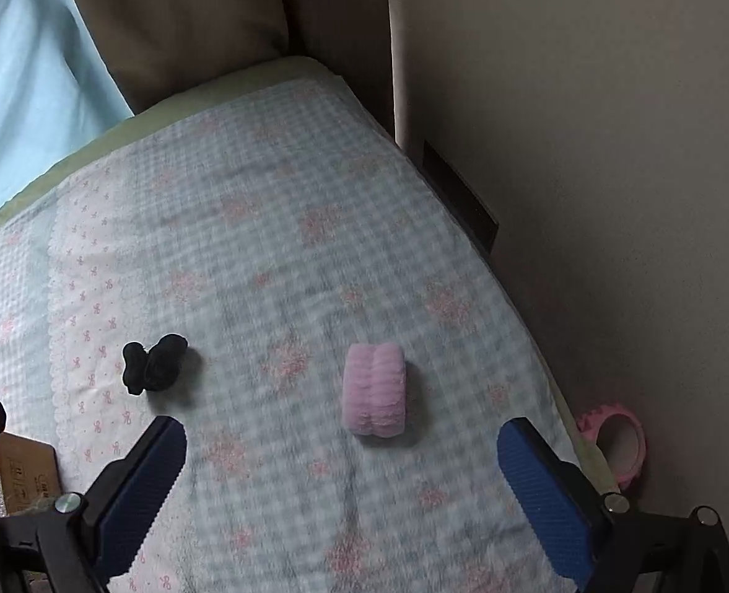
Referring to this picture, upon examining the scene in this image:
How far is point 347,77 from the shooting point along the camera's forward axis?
0.72 meters

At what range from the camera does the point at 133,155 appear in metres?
0.53

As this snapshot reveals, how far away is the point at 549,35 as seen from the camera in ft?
1.05

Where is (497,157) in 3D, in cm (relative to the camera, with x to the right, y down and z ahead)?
(20.8, -21.7, 53.8)

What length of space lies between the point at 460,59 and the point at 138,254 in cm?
55.1

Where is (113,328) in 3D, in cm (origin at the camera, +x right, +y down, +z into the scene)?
(-30.5, 3.6, 39.0)

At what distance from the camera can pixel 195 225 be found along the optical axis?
44.6cm

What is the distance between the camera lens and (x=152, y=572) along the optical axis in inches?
10.23

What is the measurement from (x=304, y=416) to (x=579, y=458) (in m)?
0.26

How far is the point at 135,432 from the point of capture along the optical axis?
333mm

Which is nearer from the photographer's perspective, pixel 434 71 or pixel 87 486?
pixel 87 486

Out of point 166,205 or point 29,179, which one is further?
point 29,179

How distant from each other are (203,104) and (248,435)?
1.881 feet

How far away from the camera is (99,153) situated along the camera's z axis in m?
0.56

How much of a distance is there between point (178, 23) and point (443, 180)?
61.1 cm

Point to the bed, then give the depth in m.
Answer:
(276,276), 0.400 m

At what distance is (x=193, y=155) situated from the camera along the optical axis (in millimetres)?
510

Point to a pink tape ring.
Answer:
(620, 437)

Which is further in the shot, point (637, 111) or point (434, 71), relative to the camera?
point (434, 71)

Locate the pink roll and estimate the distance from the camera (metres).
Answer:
(375,390), 0.298 metres
